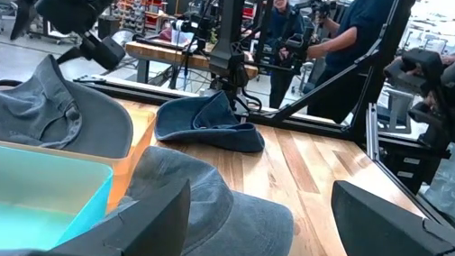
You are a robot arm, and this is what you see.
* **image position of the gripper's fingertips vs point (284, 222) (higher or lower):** higher
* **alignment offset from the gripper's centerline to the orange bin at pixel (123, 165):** left: 15.2 cm, down: 8.8 cm
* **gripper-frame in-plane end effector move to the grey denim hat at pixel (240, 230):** left: 1.2 cm, down: 13.7 cm
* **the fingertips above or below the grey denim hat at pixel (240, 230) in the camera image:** above
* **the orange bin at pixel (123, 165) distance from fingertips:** 28.4 cm
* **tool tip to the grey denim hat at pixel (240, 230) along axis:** 16.4 cm
